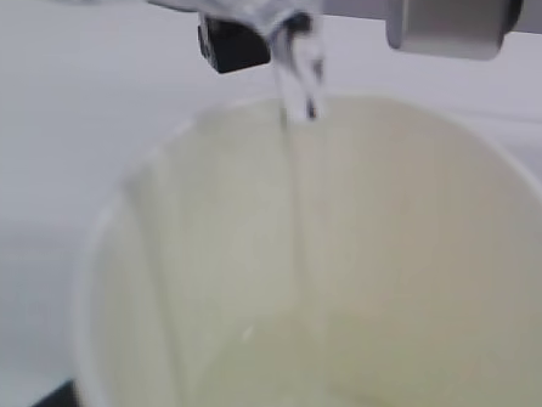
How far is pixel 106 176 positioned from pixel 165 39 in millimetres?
193

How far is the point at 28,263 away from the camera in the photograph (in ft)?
0.861

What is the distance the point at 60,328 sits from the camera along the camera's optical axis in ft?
0.764

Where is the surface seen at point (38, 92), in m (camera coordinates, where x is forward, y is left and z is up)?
(0.396, 0.149, 0.071)

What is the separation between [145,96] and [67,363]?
212 millimetres

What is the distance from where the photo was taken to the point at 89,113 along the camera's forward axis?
372 mm

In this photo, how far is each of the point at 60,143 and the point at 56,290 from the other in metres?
0.121

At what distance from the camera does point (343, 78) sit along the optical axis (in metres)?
0.413

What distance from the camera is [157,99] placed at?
0.386 meters

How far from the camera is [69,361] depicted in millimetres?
219

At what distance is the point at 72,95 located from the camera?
1.290 ft

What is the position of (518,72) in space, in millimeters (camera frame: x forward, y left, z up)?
(415, -177, 94)

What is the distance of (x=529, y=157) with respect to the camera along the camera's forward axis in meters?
0.322

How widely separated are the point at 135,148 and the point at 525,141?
0.221 metres

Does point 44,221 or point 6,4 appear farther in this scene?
point 6,4

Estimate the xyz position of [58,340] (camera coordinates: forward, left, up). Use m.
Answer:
(0.228, 0.077, -0.050)

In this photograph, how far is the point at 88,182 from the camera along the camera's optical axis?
1.018 feet

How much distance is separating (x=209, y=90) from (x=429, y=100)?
0.145 meters

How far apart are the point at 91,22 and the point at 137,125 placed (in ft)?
0.629
